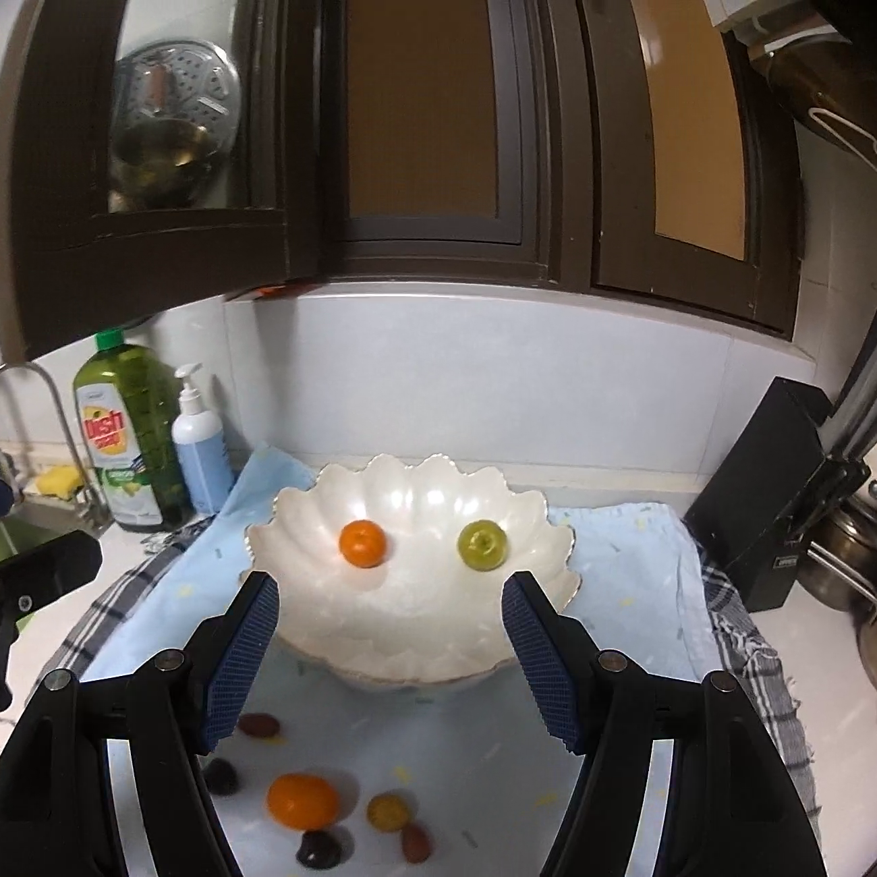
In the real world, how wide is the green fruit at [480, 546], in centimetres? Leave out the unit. 4.8
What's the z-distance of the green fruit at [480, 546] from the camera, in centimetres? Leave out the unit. 36.8
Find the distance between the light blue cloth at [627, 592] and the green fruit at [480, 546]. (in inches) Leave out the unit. 6.3
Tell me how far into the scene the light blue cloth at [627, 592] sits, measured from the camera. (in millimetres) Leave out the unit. 348
